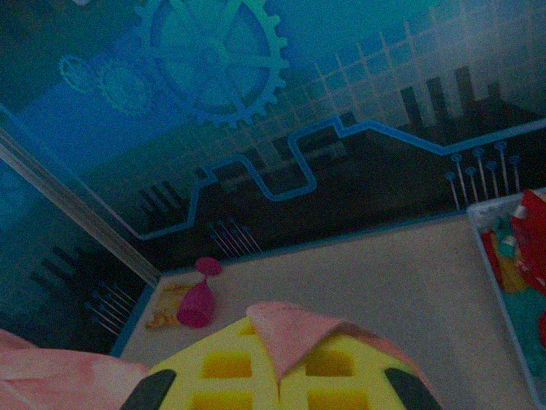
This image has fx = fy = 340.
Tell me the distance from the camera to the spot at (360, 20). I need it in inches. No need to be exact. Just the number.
20
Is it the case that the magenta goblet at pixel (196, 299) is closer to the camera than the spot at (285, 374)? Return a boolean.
False
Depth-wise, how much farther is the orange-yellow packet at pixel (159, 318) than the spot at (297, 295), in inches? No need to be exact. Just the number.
5
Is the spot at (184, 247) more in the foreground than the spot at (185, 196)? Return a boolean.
False
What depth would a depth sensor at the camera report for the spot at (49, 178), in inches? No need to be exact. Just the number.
35
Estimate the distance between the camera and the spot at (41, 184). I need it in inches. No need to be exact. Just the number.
34
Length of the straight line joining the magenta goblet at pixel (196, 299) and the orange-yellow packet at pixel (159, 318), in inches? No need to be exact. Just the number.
6
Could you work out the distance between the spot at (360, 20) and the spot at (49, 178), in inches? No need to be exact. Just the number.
34
